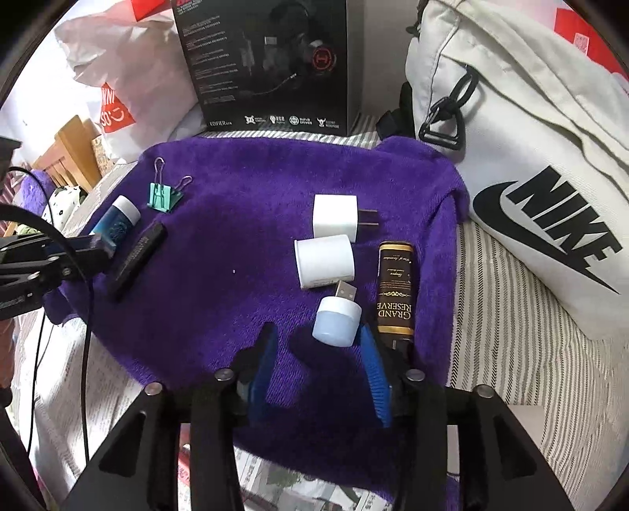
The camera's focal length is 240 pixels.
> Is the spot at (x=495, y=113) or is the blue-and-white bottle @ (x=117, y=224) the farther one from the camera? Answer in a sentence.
Between the spot at (x=495, y=113) and the blue-and-white bottle @ (x=117, y=224), the object deeper in the scene is the blue-and-white bottle @ (x=117, y=224).
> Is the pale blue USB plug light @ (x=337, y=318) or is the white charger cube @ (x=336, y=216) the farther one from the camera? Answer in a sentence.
Between the pale blue USB plug light @ (x=337, y=318) and the white charger cube @ (x=336, y=216), the object deeper in the scene is the white charger cube.
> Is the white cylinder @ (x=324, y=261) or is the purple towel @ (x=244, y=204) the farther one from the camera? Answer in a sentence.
Between the white cylinder @ (x=324, y=261) and the purple towel @ (x=244, y=204), the object deeper in the scene is the purple towel.
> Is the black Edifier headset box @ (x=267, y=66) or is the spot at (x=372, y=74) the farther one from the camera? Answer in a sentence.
Between the black Edifier headset box @ (x=267, y=66) and the spot at (x=372, y=74), the object deeper in the scene is the spot at (x=372, y=74).
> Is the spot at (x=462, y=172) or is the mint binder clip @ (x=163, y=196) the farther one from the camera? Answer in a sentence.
Between the spot at (x=462, y=172) and the mint binder clip @ (x=163, y=196), the object deeper in the scene is the mint binder clip @ (x=163, y=196).
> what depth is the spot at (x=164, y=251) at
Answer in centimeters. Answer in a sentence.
The camera is separated from the spot at (x=164, y=251) by 17.6 cm.
